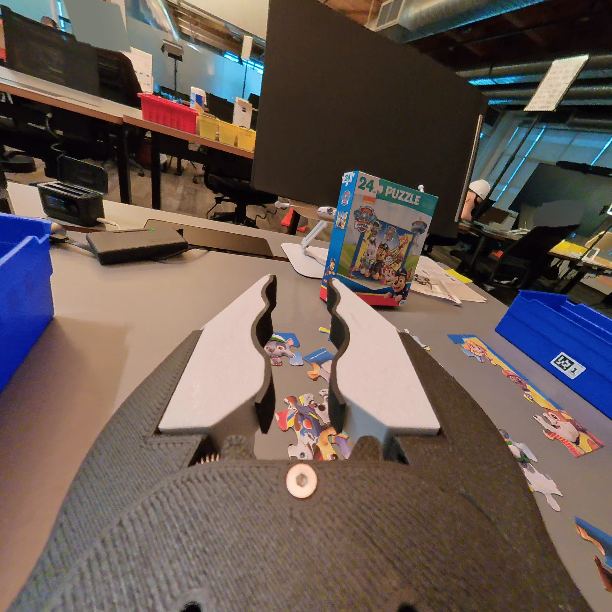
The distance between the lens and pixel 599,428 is 0.394 metres.
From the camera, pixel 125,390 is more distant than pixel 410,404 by 0.164 metres.
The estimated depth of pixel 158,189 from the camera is 1.736 metres.
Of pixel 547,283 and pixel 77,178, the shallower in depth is pixel 77,178.
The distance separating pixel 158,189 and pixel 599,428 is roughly 2.201 metres.
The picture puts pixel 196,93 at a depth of 1.667 metres.
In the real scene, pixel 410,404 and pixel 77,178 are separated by 0.627 metres, point to point.
